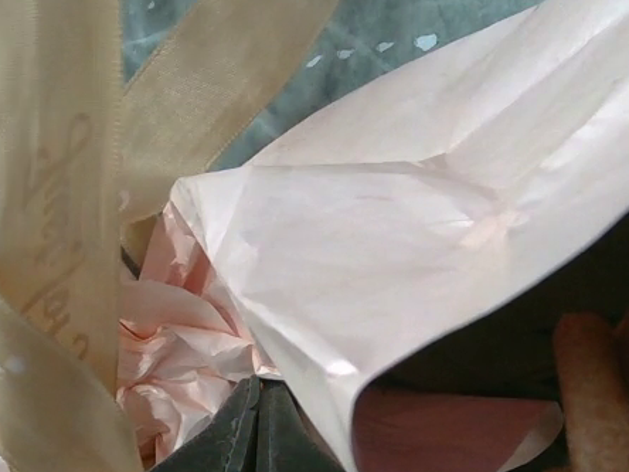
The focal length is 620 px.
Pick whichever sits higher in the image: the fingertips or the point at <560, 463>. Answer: The fingertips
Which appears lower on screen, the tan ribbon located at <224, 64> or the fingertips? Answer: The fingertips
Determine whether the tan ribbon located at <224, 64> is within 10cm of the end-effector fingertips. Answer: Yes
